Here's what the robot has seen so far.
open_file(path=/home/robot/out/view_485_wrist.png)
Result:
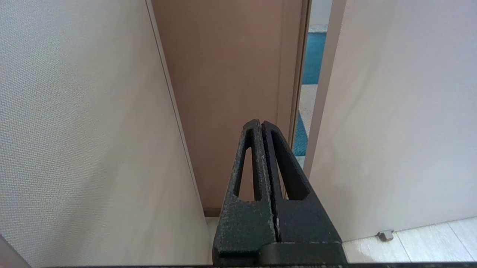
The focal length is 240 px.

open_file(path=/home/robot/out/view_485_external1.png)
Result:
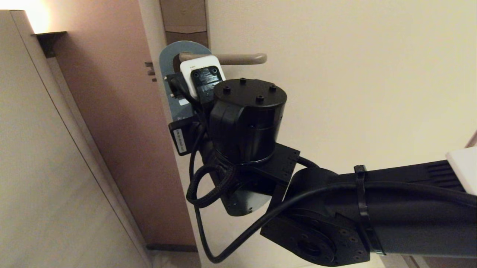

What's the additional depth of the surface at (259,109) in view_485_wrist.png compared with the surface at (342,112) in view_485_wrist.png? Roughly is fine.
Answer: Close to 209 millimeters.
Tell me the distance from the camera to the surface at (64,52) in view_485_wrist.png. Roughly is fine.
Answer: Its depth is about 241 millimeters.
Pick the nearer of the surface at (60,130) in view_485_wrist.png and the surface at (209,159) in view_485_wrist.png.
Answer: The surface at (60,130) in view_485_wrist.png is nearer the lens.
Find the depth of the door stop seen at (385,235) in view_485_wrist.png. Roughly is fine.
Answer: About 795 millimeters from the camera.
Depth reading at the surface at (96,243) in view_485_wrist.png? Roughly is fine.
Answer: It's 273 millimeters away.
